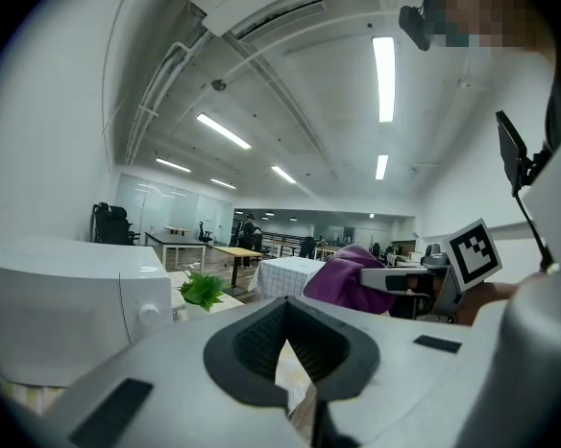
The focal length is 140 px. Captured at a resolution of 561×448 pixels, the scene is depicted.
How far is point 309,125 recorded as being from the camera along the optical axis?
104.64 inches

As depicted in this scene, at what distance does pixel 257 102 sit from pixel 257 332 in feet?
11.296

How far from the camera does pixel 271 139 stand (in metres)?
3.642

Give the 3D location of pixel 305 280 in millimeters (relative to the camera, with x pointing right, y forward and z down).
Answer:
(247, 1342, 553)

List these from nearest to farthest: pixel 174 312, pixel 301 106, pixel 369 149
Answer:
pixel 174 312 < pixel 301 106 < pixel 369 149

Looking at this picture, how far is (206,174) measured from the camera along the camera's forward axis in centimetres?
569.9

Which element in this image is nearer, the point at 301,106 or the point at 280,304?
the point at 280,304

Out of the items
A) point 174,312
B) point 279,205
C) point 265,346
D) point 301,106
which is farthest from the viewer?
point 279,205

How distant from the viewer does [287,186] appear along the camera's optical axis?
18.085 feet

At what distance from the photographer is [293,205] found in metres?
5.399

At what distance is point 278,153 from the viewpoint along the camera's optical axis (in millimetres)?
4310

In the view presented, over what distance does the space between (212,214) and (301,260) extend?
520.4 centimetres

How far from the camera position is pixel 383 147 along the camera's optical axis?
275.6 centimetres

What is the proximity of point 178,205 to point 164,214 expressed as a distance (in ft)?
2.033

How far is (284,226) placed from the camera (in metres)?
5.782

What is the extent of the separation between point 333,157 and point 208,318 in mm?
4453

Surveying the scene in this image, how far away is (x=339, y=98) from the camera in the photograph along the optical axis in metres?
1.917

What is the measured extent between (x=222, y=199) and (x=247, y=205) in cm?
119.0

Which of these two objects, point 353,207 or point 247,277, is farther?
point 353,207

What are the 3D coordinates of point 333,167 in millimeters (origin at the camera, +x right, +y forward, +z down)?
(1592, 4054, -1709)

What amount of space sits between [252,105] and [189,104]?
1.401 m

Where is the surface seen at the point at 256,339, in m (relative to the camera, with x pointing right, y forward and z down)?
(-0.014, 0.069, 0.066)

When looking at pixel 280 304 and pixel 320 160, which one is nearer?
pixel 280 304
